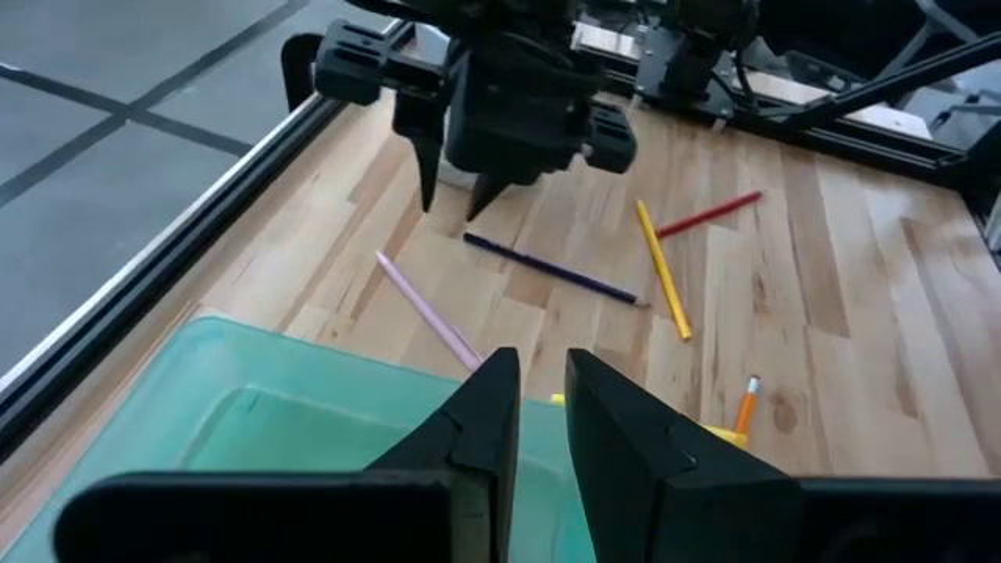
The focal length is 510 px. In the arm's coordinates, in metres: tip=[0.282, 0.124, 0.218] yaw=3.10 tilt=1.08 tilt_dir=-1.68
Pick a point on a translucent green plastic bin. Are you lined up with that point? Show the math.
Translucent green plastic bin: pixel (252, 399)
Where the gripper would land if lowered straight down: below the picture
Error right in the picture: about -0.151 m
Error up in the picture: about 0.106 m
Picture right, in the arm's axes = (cos(yaw), sin(yaw)) = (cos(3.10), sin(3.10)) = (-0.999, 0.042)
Picture up, in the arm's axes = (-sin(yaw), cos(yaw)) = (-0.042, -0.999)
Move = error right * picture right + error up * picture up = -0.151 * (-0.999, 0.042) + 0.106 * (-0.042, -0.999) = (0.146, -0.112) m
Target = tip + move = (0.282, 0.124) + (0.146, -0.112) = (0.428, 0.012) m
Distance to move = sqrt(0.146^2 + (-0.112)^2) = 0.184 m
Lined up (within 0.02 m)? 0.184 >= 0.02, so no
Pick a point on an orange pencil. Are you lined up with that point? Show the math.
Orange pencil: pixel (748, 398)
Where the gripper would land if lowered straight down: below the picture
Error right in the picture: about 0.206 m
Error up in the picture: about 0.133 m
Picture right, in the arm's axes = (cos(yaw), sin(yaw)) = (cos(3.10), sin(3.10)) = (-0.999, 0.042)
Picture up, in the arm's axes = (-sin(yaw), cos(yaw)) = (-0.042, -0.999)
Move = error right * picture right + error up * picture up = 0.206 * (-0.999, 0.042) + 0.133 * (-0.042, -0.999) = (-0.211, -0.124) m
Target = tip + move = (0.282, 0.124) + (-0.211, -0.124) = (0.071, 0.000) m
Distance to move = sqrt((-0.211)^2 + (-0.124)^2) = 0.245 m
Lined up (within 0.02 m)? 0.245 >= 0.02, so no
